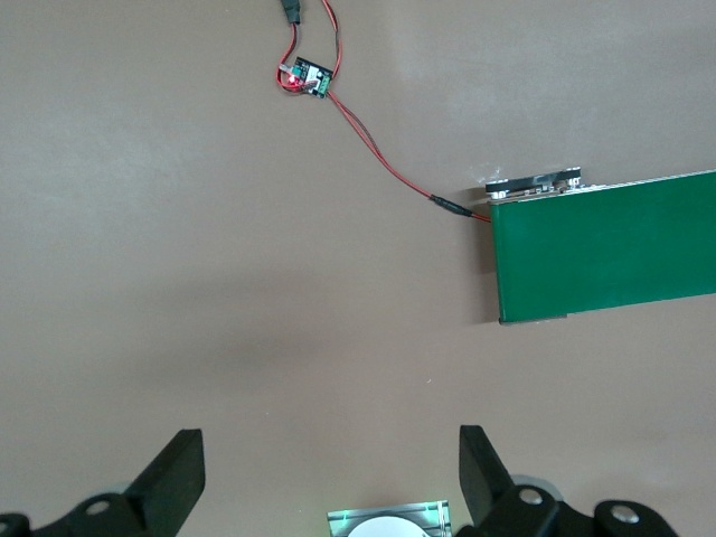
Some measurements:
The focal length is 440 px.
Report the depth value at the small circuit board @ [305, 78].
approx. 542 mm
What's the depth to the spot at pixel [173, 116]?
approx. 565 mm
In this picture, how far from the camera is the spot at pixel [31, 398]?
approx. 665 mm
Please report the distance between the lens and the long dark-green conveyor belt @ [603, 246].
approx. 516 mm
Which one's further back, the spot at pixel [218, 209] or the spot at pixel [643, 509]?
the spot at pixel [218, 209]
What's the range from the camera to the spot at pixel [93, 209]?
approx. 595 mm
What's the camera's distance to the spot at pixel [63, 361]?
approx. 649 mm
